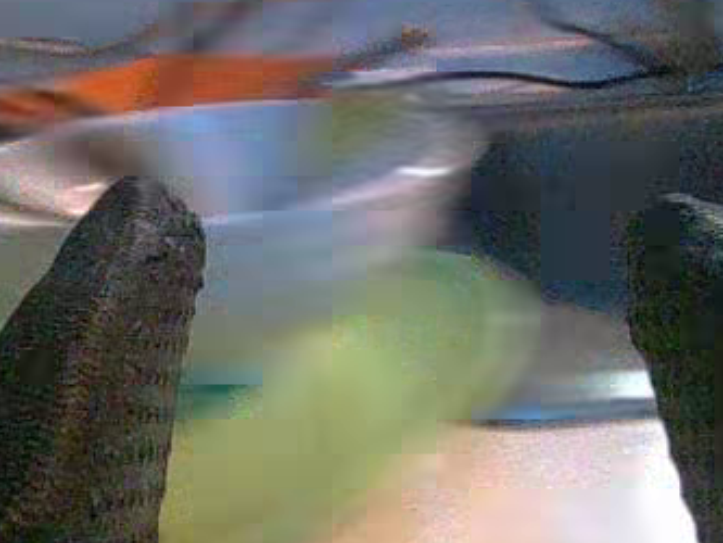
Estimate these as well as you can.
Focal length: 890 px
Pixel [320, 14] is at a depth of 63.4 centimeters.
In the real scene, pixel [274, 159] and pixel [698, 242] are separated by 24.3 centimeters, point to point.
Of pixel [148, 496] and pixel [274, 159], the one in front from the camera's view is pixel [148, 496].
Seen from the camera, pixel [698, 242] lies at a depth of 9.0 centimeters.
